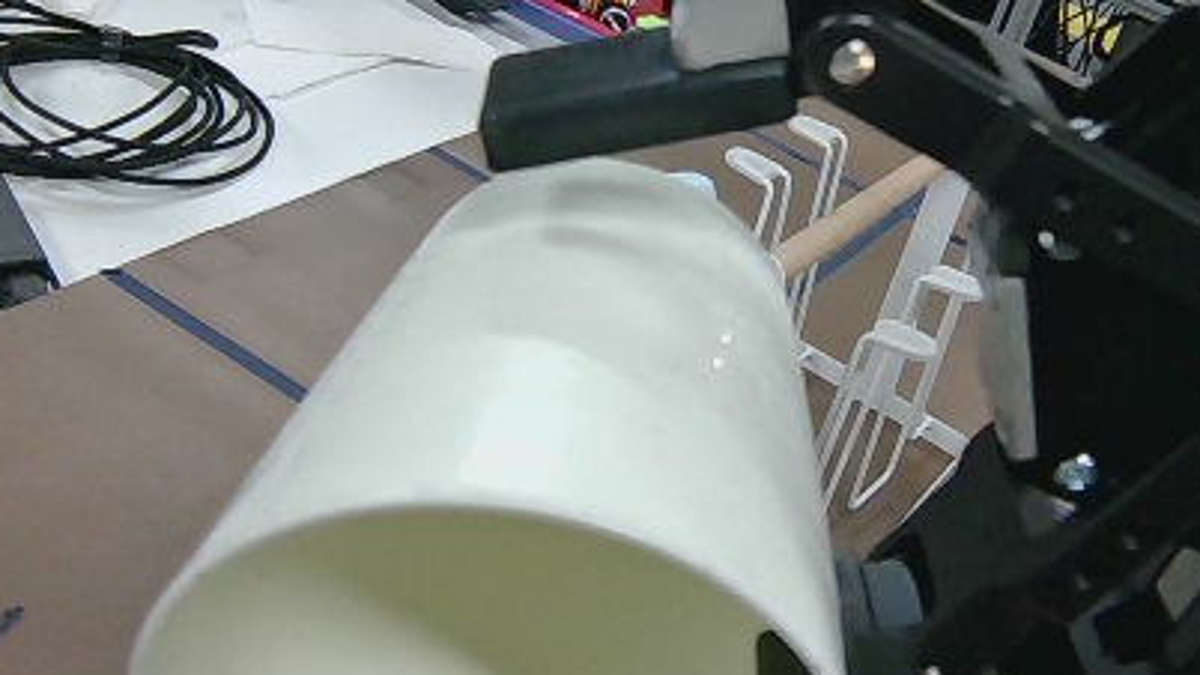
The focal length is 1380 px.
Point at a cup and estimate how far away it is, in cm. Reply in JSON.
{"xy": [473, 616], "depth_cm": 16.0}
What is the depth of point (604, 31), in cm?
121.7
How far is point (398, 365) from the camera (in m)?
0.139
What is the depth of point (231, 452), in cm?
58.6
